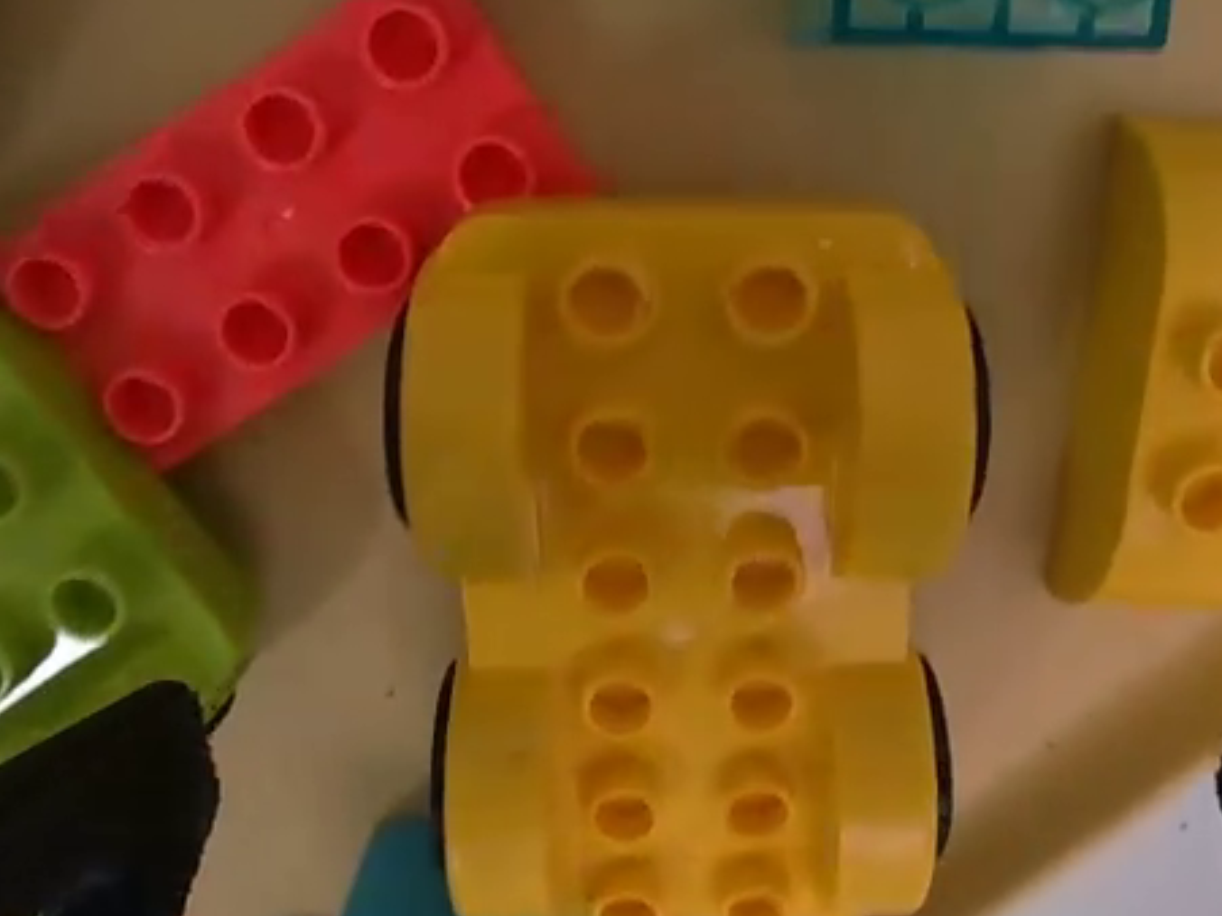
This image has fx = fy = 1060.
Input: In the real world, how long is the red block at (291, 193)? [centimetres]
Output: My estimate is 6.0 centimetres.
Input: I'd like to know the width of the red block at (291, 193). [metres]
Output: 0.031 metres or so.
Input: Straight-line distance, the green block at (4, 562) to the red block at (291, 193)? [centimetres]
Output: ~5.1 centimetres
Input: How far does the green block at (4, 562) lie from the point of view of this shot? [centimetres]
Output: Its depth is about 11.5 centimetres.
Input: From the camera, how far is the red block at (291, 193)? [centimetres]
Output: The camera is 11.8 centimetres from the red block at (291, 193).
